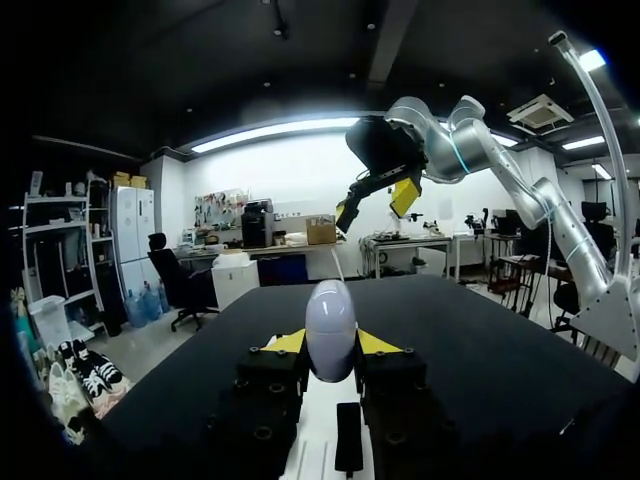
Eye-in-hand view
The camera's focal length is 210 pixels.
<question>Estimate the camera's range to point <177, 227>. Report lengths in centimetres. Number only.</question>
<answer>295.0</answer>
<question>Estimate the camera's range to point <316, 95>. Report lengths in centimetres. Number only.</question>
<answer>254.5</answer>
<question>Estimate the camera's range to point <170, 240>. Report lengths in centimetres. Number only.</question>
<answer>275.8</answer>
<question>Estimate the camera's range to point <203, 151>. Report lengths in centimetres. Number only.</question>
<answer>300.6</answer>
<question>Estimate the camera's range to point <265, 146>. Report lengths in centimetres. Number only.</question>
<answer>306.4</answer>
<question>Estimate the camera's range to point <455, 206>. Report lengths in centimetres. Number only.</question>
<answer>307.7</answer>
